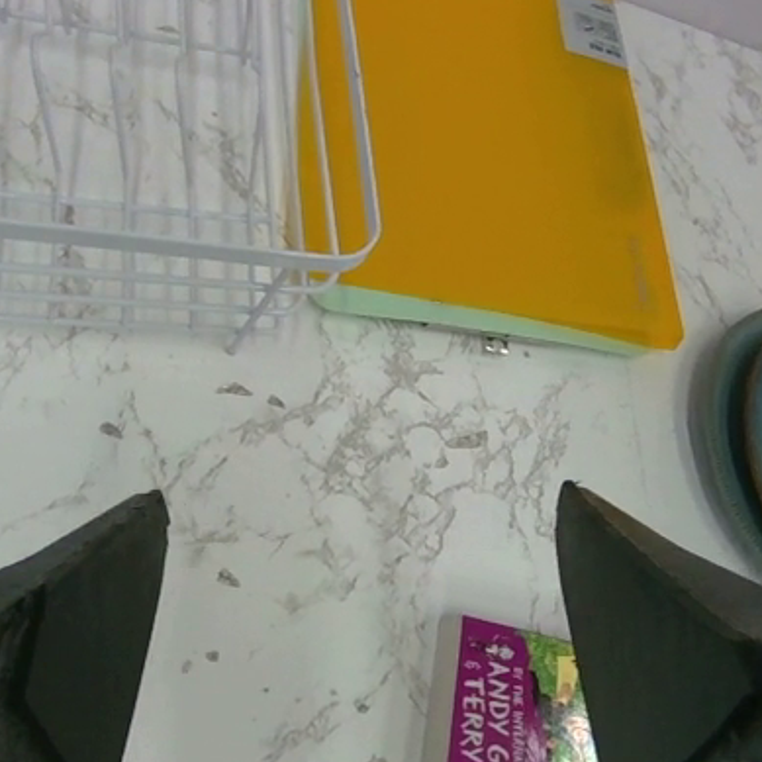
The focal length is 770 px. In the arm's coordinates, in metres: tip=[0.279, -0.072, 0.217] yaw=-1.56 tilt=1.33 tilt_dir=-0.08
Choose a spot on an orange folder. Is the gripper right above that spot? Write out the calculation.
Orange folder: pixel (484, 136)
Where the gripper would land: (200, 651)
Gap right in the image ≈ 0.143 m
Gap up in the image ≈ 0.313 m
Image right, in the arm's axes = (cos(yaw), sin(yaw)) = (cos(-1.56), sin(-1.56)) = (0.011, -1.000)
Image up, in the arm's axes = (-sin(yaw), cos(yaw)) = (1.000, 0.011)
Move = gap right × image right + gap up × image up = 0.143 × (0.011, -1.000) + 0.313 × (1.000, 0.011) = (0.315, -0.140) m
New position = tip + move = (0.279, -0.072) + (0.315, -0.140) = (0.594, -0.212) m
Distance to move = √(0.315² + (-0.140)²) = 0.345 m
Lined up (within 0.02 m)? 0.345 ≥ 0.02, so no
